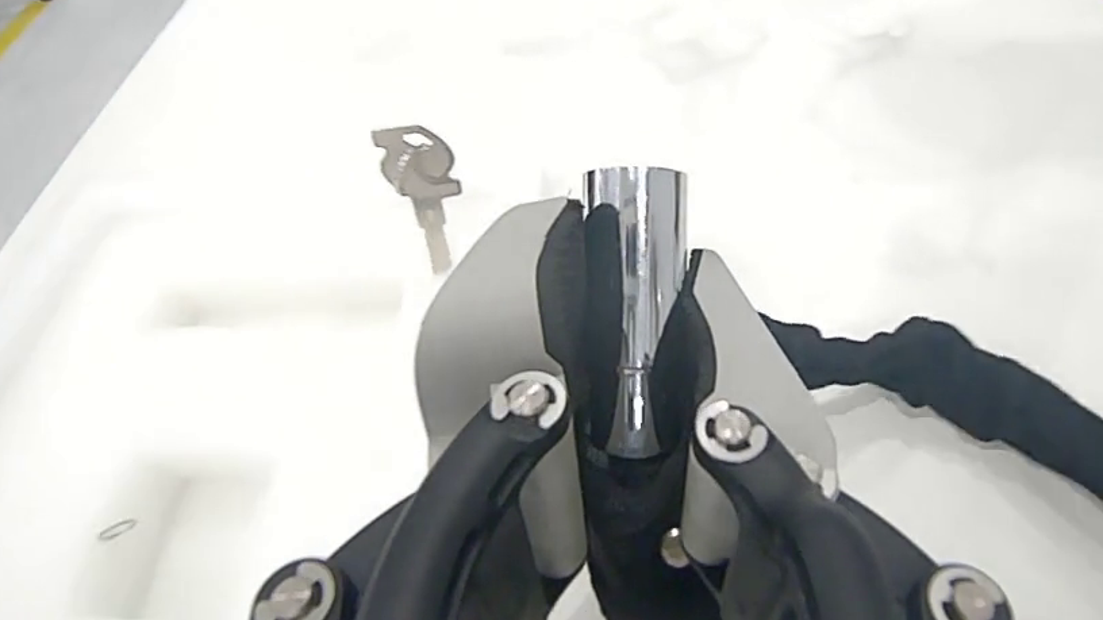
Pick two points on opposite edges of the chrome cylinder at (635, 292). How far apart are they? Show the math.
Physical size: about 5.6 cm
Opposite edges: (633, 166), (639, 456)
Apparent size = sqrt((639 - 633)^2 + (456 - 166)^2) = 290 px
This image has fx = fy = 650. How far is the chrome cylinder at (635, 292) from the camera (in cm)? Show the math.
Distance from the camera = focal length * physical size / apparent size = 650 * 5.6 / 290 = 12.6 cm
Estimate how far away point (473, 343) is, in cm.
10.6
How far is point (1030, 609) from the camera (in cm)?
19.0
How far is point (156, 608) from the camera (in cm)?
18.0
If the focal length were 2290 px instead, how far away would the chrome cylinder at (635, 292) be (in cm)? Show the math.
Distance from the camera = focal length * physical size / apparent size = 2290 * 5.6 / 290 = 44.2 cm
